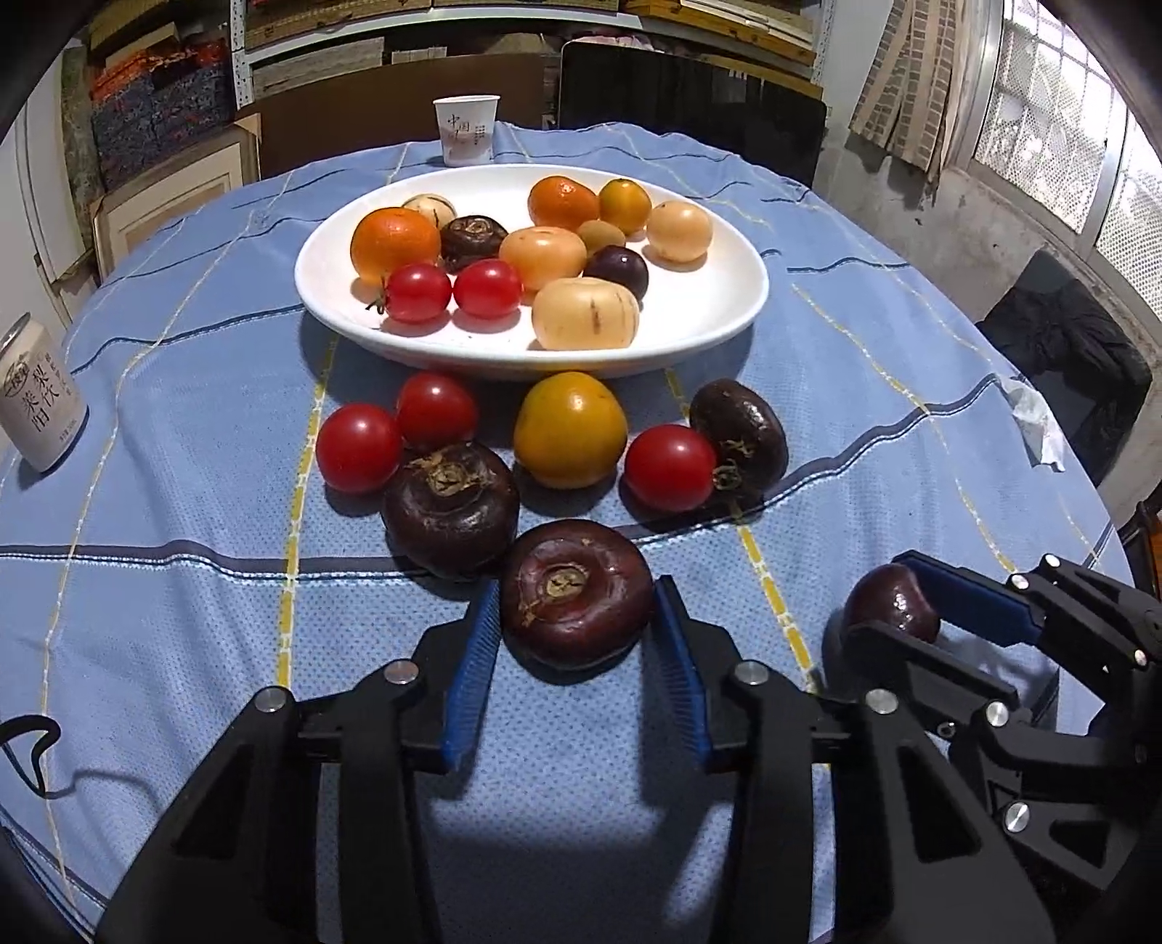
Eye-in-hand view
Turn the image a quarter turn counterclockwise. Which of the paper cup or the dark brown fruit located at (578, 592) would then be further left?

the paper cup

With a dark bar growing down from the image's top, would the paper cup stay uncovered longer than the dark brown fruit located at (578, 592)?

no

